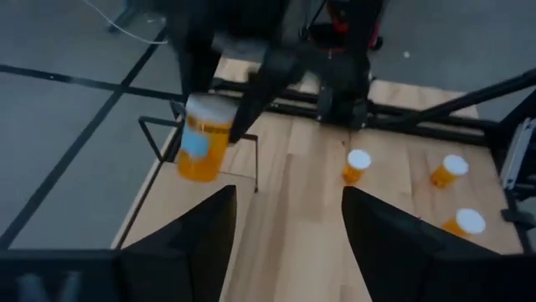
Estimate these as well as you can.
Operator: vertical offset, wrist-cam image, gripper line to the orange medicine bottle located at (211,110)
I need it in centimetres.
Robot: up 1.5 cm
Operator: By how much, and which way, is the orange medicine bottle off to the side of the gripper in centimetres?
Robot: left 5.6 cm
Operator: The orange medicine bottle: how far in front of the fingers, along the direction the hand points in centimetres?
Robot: 11.5 cm
